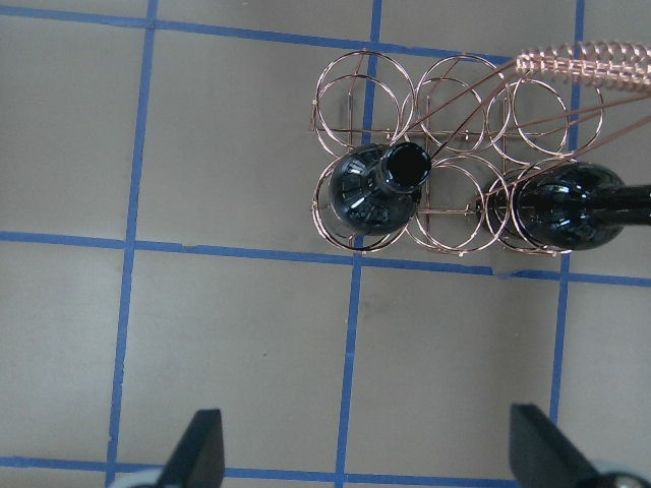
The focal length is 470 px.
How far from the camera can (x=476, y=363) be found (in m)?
0.53

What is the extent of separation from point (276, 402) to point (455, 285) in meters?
0.24

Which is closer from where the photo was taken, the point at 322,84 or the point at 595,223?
the point at 595,223

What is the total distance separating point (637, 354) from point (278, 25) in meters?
0.55

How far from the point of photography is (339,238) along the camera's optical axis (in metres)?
0.52

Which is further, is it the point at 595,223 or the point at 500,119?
the point at 500,119

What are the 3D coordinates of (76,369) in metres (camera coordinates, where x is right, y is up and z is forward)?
(-0.270, -0.137, 0.497)

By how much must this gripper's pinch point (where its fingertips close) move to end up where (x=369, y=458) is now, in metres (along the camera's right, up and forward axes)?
(0.031, -0.180, 0.359)

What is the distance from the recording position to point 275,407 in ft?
1.68

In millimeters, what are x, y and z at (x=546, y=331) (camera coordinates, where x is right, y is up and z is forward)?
(245, -103, 534)

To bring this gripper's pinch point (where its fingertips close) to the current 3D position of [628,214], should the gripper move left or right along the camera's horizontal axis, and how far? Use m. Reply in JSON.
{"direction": "right", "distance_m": 0.186}

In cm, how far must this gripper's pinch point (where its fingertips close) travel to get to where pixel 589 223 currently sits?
27.3

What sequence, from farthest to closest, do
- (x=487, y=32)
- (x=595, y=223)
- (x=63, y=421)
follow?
(x=487, y=32), (x=63, y=421), (x=595, y=223)

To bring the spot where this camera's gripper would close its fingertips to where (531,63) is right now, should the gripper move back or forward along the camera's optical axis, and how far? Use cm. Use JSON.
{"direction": "forward", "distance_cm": 4.8}

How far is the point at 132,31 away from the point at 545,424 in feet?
1.77

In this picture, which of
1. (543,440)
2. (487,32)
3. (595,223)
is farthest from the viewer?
(487,32)

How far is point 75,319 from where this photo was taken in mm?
498

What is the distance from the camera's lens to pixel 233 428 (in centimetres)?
50.8

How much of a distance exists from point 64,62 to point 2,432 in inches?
15.66

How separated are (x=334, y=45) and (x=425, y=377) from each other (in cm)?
38.3

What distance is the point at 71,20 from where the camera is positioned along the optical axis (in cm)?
49.8

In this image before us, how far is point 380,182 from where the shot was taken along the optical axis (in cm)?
28.4

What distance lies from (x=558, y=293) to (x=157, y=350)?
0.45 m

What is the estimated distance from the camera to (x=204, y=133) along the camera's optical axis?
50.8cm

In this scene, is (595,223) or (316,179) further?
(316,179)

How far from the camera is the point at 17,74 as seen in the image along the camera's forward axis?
494 mm

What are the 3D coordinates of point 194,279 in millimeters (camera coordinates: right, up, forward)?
(-147, -41, 506)
